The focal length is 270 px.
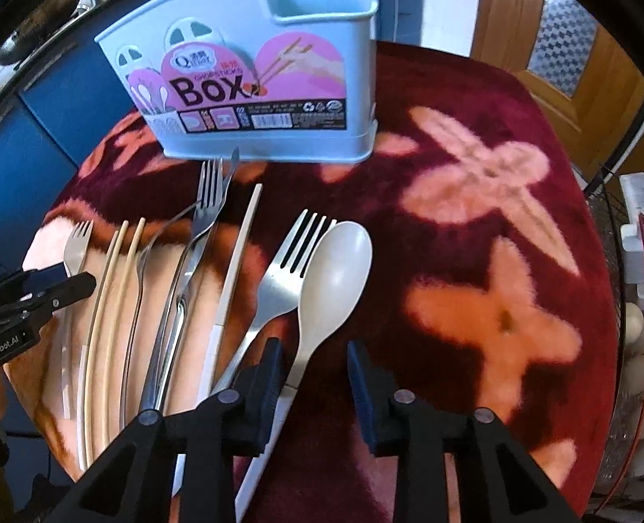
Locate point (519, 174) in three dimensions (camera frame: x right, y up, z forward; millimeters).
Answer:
(157, 72, 166)

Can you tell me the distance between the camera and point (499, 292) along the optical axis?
0.395 ft

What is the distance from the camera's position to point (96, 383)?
4.44 inches

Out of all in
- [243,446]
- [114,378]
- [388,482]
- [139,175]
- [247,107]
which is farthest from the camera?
[139,175]

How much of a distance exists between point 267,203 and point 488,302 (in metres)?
0.138

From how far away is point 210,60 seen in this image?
0.114 metres

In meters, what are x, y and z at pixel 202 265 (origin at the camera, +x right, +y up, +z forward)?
(-0.066, -0.002, 0.140)

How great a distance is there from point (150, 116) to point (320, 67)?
0.144 m

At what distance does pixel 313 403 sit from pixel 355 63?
0.553ft

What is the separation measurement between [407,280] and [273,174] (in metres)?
0.111

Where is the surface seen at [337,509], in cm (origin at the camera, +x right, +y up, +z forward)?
(0.8, -10.9, 8.3)

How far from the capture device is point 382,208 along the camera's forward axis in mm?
155

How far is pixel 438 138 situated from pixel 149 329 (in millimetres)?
239

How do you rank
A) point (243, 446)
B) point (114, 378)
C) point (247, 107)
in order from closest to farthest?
1. point (243, 446)
2. point (114, 378)
3. point (247, 107)

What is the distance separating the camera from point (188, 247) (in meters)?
0.146

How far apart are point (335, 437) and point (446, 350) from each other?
0.064 metres

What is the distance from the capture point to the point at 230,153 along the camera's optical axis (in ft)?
0.616

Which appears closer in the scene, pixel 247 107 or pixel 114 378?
pixel 114 378

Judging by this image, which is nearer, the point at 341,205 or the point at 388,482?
the point at 388,482

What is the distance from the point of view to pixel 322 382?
0.111 meters

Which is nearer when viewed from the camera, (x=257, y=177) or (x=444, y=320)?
(x=444, y=320)

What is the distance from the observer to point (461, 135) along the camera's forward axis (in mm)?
188

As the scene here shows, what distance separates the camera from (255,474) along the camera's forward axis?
3.48 inches
